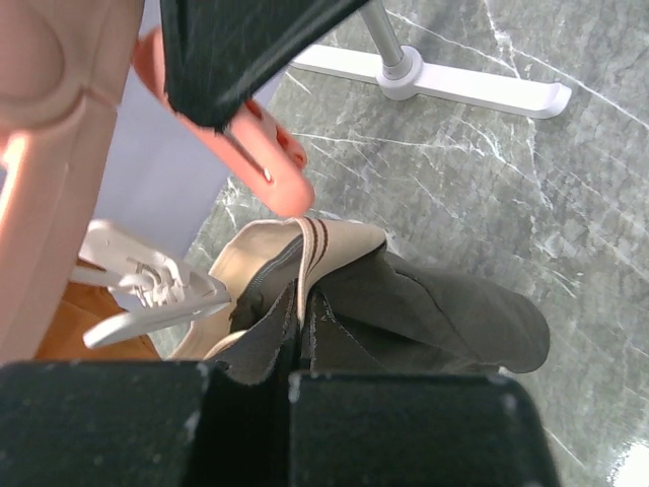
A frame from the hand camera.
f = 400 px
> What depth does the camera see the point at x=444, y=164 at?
0.445 metres
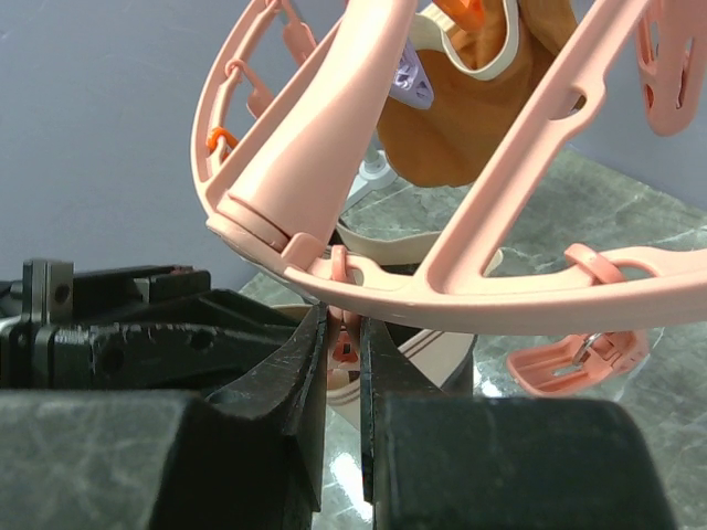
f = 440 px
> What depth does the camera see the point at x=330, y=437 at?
0.509 metres
